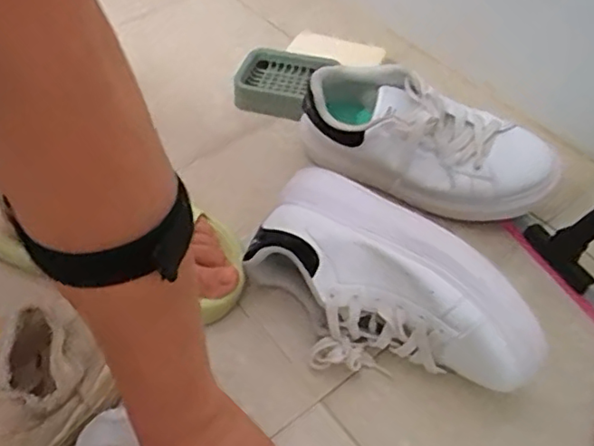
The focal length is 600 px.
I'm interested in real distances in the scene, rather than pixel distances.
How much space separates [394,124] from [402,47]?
11.97 inches

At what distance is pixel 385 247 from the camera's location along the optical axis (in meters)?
0.473

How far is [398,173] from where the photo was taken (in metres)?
0.579

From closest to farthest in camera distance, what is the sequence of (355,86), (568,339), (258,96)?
(568,339)
(355,86)
(258,96)

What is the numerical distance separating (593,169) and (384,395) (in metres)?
0.371

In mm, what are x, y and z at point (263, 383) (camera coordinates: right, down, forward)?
(-27, 132, 487)

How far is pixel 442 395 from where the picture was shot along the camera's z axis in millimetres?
494

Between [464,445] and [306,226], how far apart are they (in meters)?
0.215

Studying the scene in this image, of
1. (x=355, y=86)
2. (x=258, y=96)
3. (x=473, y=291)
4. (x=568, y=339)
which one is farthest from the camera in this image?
(x=258, y=96)

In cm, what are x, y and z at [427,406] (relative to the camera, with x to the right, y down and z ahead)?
(10.7, 15.0, 48.8)

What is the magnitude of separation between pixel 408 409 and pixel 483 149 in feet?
0.820

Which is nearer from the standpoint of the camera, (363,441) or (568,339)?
(363,441)

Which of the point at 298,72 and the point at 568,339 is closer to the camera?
the point at 568,339

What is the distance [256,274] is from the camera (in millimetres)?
551

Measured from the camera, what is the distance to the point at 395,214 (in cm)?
49.4

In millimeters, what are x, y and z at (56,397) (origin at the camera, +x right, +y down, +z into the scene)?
(-172, 125, 425)

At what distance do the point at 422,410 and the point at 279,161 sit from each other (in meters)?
0.310

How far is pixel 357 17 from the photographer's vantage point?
0.871 meters

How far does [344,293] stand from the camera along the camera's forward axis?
481mm

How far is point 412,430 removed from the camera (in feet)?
1.555

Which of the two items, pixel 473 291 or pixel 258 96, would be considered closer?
pixel 473 291

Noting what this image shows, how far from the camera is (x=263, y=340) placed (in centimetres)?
51.6

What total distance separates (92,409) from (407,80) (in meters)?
0.398
